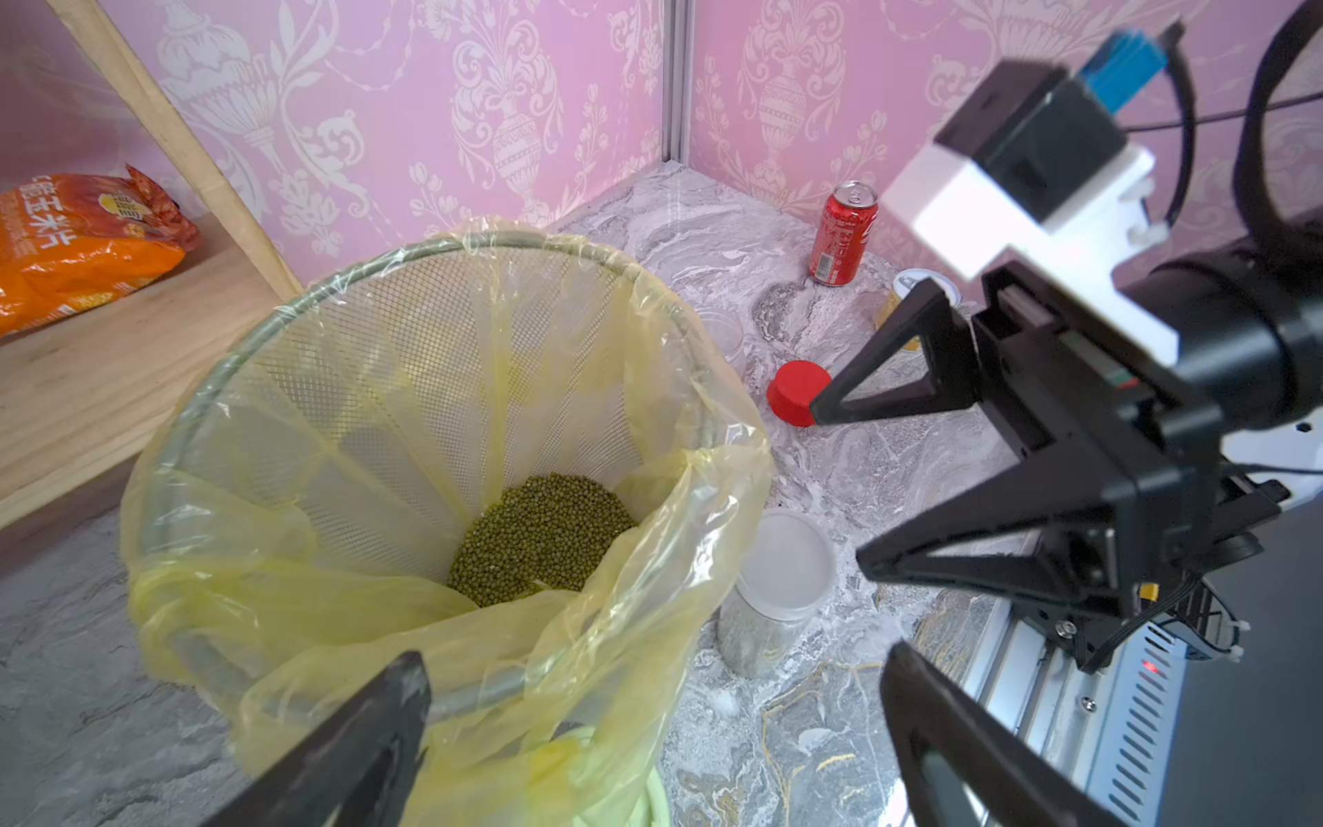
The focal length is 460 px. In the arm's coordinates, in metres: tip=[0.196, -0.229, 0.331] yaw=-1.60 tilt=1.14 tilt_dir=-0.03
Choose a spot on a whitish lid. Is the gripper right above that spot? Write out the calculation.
Whitish lid: at (787, 575)
Spot straight below the gripper: (654, 723)
Offset right in the image ~ 0.072 m
Offset up in the image ~ 0.068 m
Image right, in the arm's axes = (cos(yaw), sin(yaw)) = (cos(-1.60), sin(-1.60)) = (-0.029, -1.000)
Image up, in the arm's axes = (-sin(yaw), cos(yaw)) = (1.000, -0.029)
Move = offset right * image right + offset up * image up = 0.072 * (-0.029, -1.000) + 0.068 * (1.000, -0.029) = (0.066, -0.074) m
New position = tip + move = (0.196, -0.229) + (0.066, -0.074) = (0.262, -0.303) m
Distance to move = sqrt(0.066**2 + (-0.074)**2) = 0.099 m
Lined up (within 0.02 m)? 0.099 >= 0.02, so no
